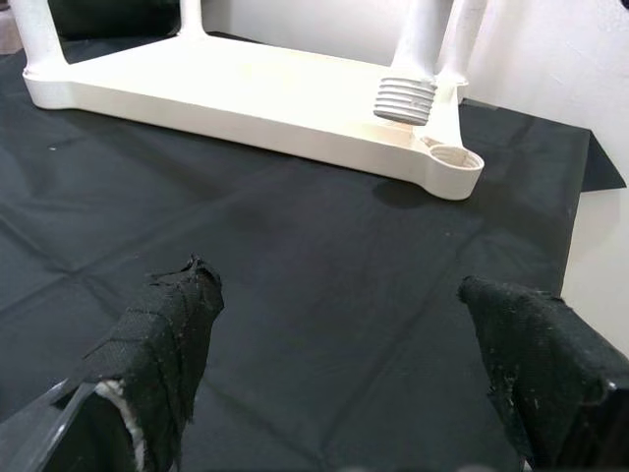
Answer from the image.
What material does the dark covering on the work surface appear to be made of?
Black fabric or thin sheeting
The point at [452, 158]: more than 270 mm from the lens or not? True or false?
True
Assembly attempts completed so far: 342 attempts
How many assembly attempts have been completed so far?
342 attempts
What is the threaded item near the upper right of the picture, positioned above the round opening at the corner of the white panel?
A white screw-in leg
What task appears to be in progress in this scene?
Assembling a small piece of furniture
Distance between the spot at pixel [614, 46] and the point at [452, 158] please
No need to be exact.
414 mm
